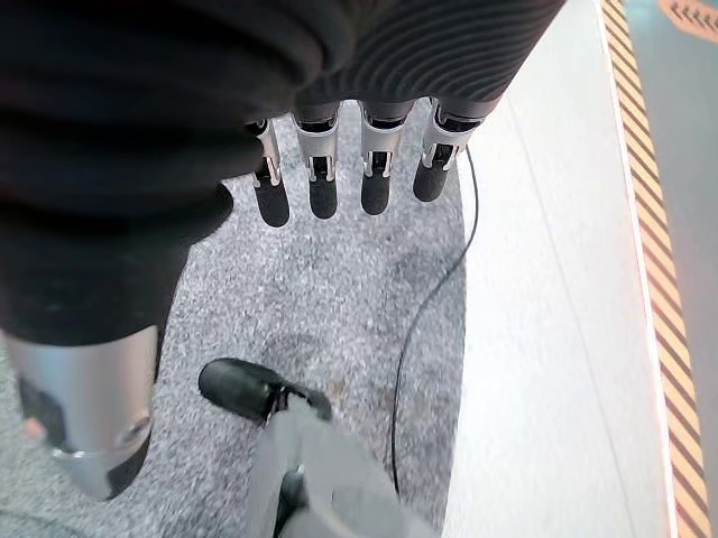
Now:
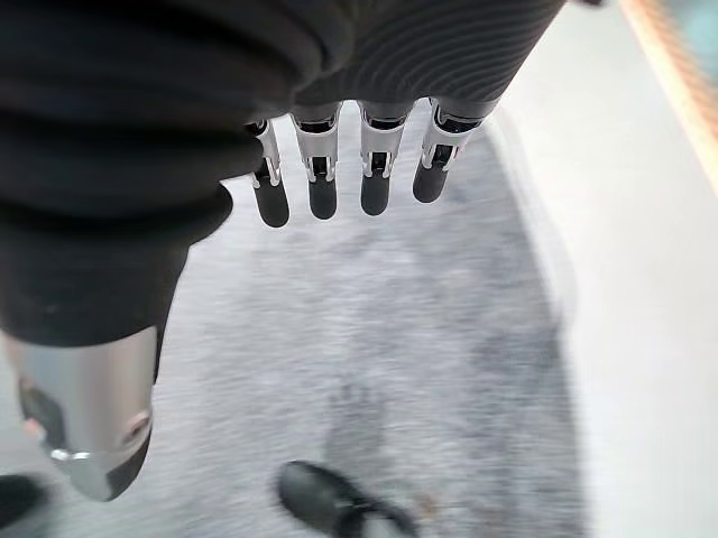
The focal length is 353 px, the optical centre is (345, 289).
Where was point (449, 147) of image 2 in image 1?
on the gripper
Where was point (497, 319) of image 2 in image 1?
[410, 236]
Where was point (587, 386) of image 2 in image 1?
[473, 294]
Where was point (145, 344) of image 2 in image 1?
on the gripper
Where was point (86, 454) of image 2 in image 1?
on the gripper
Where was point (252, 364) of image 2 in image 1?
hidden
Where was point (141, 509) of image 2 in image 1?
hidden
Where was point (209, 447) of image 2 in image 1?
hidden
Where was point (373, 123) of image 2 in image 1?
on the gripper
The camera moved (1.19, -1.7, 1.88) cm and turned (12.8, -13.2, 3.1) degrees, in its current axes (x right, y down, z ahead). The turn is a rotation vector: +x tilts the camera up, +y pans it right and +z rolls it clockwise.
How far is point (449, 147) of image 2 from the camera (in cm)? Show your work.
In image 1: it moves with the camera, so can't triangulate
Depth: about 15.5 cm
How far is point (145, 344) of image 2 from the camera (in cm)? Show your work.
In image 1: it moves with the camera, so can't triangulate
Depth: about 6.2 cm
